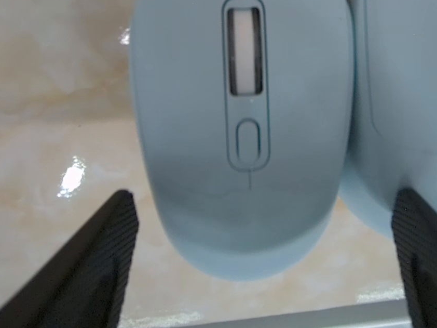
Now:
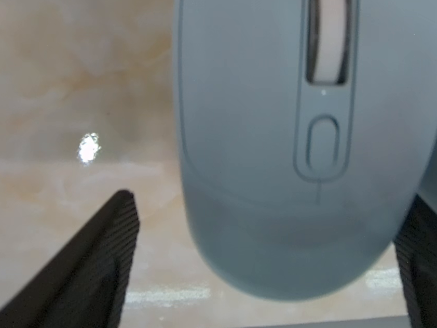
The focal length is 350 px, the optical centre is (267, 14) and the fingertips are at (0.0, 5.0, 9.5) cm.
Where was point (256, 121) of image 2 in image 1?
[191, 122]
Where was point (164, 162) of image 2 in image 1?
[130, 167]
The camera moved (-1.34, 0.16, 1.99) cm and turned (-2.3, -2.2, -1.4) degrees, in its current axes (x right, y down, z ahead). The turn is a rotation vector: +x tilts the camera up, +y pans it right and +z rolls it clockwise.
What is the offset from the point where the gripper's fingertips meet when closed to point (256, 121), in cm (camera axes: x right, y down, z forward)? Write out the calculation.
Same point in image 1: (191, 122)
Lens distortion: small
Corrected for the turn = (191, 122) rotated by (2.3, 2.2, 1.4) degrees = (203, 104)
Shift in x = 203 - 256 = -53 px
Pixels from centre = 203 - 267 = -64 px
Depth = (focal length * move right - pixels from centre * move ahead) / shift = (350 * (-1.34) - (-64) * 1.99) / (-53) = (-469 - (-127.36)) / (-53) = -341.64 / (-53) = 6.4 cm
Right of the camera ≈ -0.2 cm
Down from the camera ≈ 1.8 cm
From the fingertips = (right, down, depth) - fingertips = (-0.2, 1.8, 6.4) - (0.0, 5.0, 9.5) = (-0.2, -3.2, -3.1) cm
Is that point where the fingertips would close? no
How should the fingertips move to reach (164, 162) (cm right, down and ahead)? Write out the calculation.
Same point in image 1: (130, 167)
Lens distortion: small
Corrected for the turn = (130, 167) rotated by (2.3, 2.2, 1.4) degrees = (144, 145)
Shift in x = 144 - 164 = -20 px
Pixels from centre = 144 - 267 = -123 px
Depth = (focal length * move right - pixels from centre * move ahead) / shift = (350 * (-1.34) - (-123) * 1.99) / (-20) = (-469 - (-244.77)) / (-20) = -224.23 / (-20) = 11.2 cm
Right of the camera ≈ -3.3 cm
Down from the camera ≈ 4.4 cm
From the fingertips = (right, down, depth) - fingertips = (-3.3, 4.4, 11.2) - (0.0, 5.0, 9.5) = (-3.3, -0.6, 1.7) cm
Is that point where the fingertips would close? no
